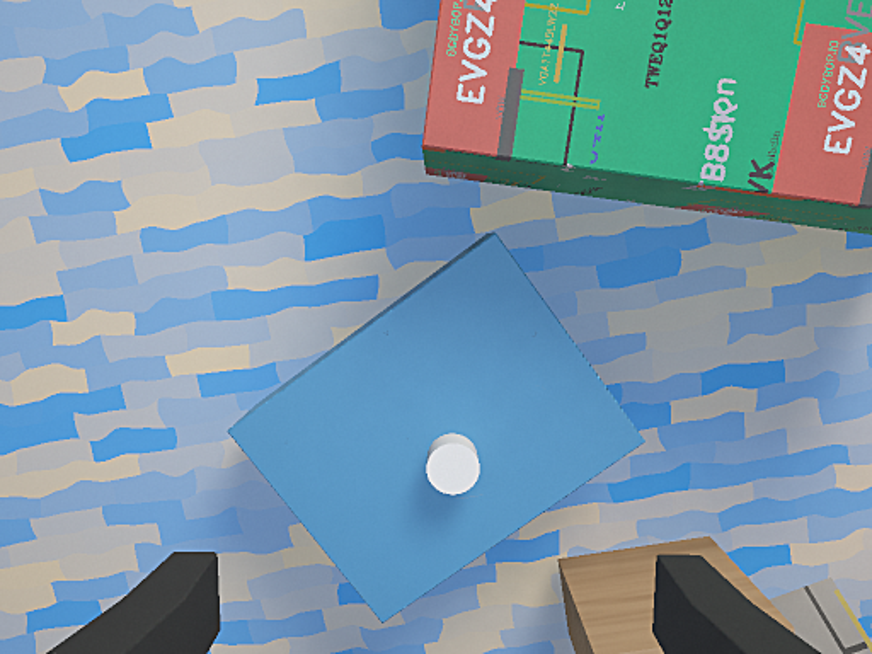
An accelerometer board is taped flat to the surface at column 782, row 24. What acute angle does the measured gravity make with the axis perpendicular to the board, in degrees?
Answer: approximately 0 degrees
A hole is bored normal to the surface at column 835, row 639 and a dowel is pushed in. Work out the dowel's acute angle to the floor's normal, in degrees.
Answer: approximately 41 degrees
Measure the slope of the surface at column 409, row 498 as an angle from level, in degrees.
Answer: approximately 0 degrees
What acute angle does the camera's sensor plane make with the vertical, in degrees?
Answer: approximately 82 degrees
